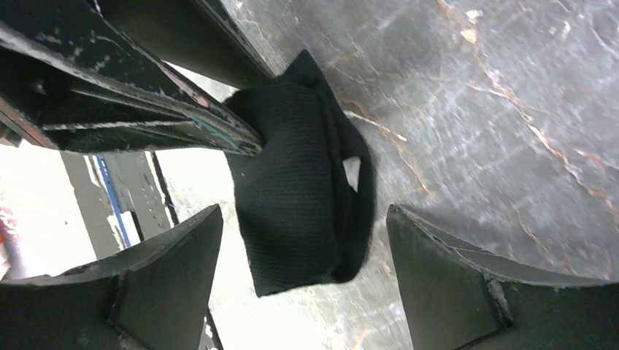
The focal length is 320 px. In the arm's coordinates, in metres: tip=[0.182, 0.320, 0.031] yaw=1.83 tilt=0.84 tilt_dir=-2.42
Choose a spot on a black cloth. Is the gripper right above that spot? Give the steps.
Black cloth: at (306, 216)
Going straight down, the gripper lands at: (304, 211)
Error right in the image ≈ 0.010 m
Error up in the image ≈ 0.003 m
Image right, in the arm's axes = (cos(yaw), sin(yaw)) = (cos(1.83), sin(1.83)) = (-0.256, 0.967)
Image up, in the arm's axes = (-sin(yaw), cos(yaw)) = (-0.967, -0.256)
Move = error right · image right + error up · image up = 0.010 · (-0.256, 0.967) + 0.003 · (-0.967, -0.256) = (-0.005, 0.009) m
New position = tip + move = (0.182, 0.320) + (-0.005, 0.009) = (0.177, 0.329) m
Distance to move = √((-0.005)² + 0.009²) = 0.010 m
Lined up (within 0.02 m)? 0.010 < 0.02, so yes
